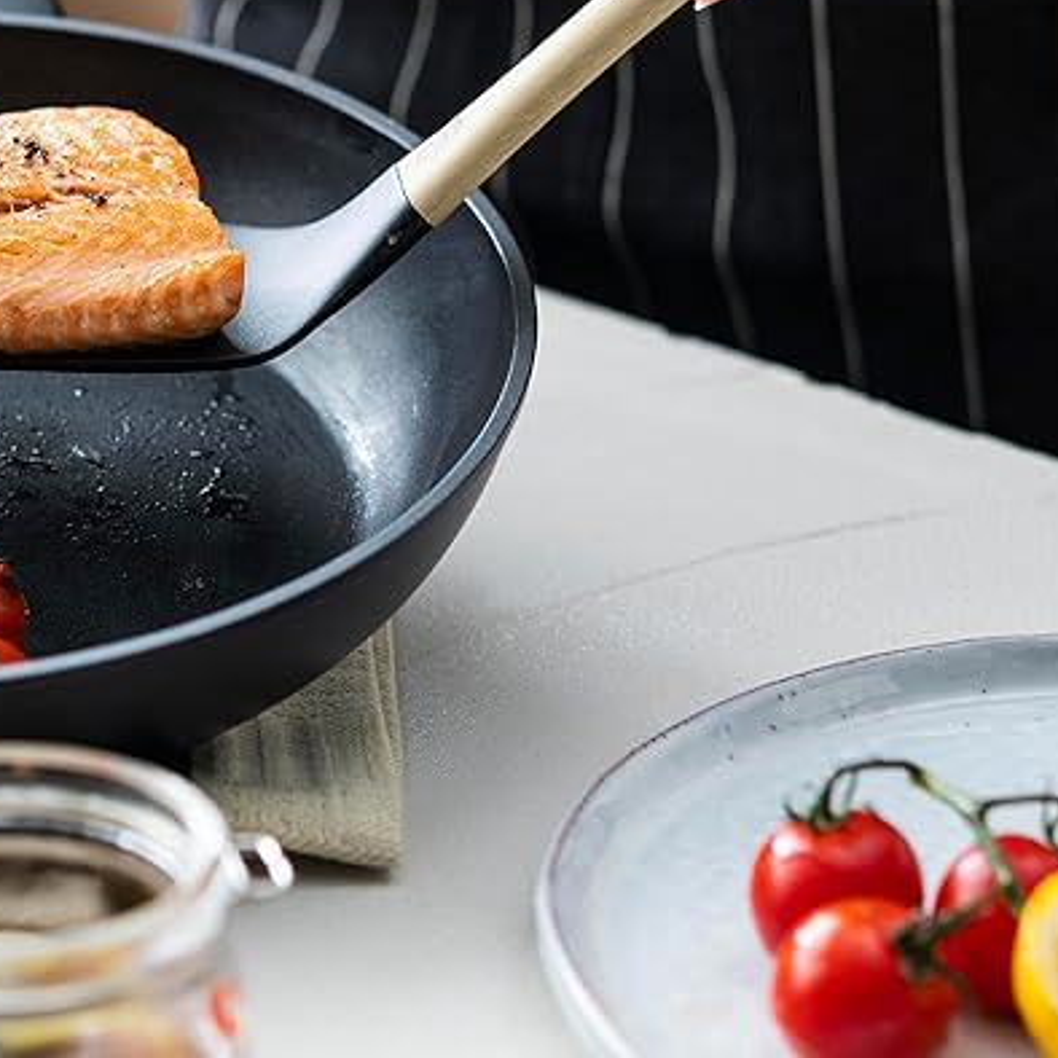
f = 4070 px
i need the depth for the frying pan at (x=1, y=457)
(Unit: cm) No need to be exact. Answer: 81 centimeters
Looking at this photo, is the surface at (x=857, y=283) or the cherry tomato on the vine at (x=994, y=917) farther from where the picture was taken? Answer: the surface at (x=857, y=283)
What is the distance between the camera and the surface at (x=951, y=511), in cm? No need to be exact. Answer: 84 centimeters
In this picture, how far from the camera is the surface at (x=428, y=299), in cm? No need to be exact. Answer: 85 centimeters
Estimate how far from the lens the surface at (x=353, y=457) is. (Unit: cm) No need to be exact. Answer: 83 centimeters
